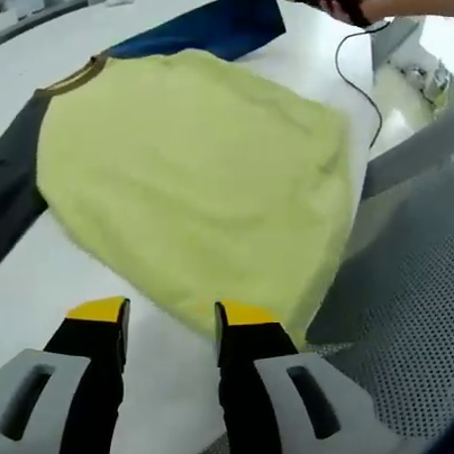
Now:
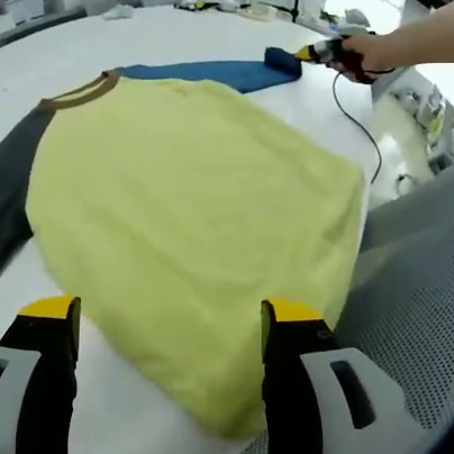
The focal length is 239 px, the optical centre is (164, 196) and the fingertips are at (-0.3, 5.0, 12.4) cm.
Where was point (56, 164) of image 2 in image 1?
[64, 142]
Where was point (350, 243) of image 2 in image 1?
[343, 172]
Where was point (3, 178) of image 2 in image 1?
[11, 163]
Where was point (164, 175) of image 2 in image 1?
[166, 135]
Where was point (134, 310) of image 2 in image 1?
[154, 254]
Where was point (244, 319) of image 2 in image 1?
[257, 248]
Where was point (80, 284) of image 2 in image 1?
[100, 242]
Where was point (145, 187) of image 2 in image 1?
[150, 148]
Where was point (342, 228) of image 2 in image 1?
[335, 162]
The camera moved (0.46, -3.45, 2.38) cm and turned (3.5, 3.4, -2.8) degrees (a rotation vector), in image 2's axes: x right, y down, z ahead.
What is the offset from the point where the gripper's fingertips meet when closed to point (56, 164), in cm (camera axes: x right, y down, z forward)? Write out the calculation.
Match in image 1: (64, 142)
Lens distortion: too large to triangulate
Depth by eye ≈ 22.9 cm
Right of the camera ≈ -11.1 cm
Down from the camera ≈ -3.3 cm
From the fingertips = (right, down, depth) - fingertips = (-11.1, -3.3, 22.9) - (-0.3, 5.0, 12.4) = (-10.8, -8.3, 10.5) cm
Would the fingertips close on that exact spot? no
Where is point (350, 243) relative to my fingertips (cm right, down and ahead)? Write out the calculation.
Match in image 1: (343, 172)
Lens distortion: too large to triangulate
Depth by eye ≈ 17.9 cm
Right of the camera ≈ 18.3 cm
Down from the camera ≈ 4.6 cm
From the fingertips = (right, down, depth) - fingertips = (18.3, 4.6, 17.9) - (-0.3, 5.0, 12.4) = (18.6, -0.4, 5.5) cm
Would the fingertips close on that exact spot? no
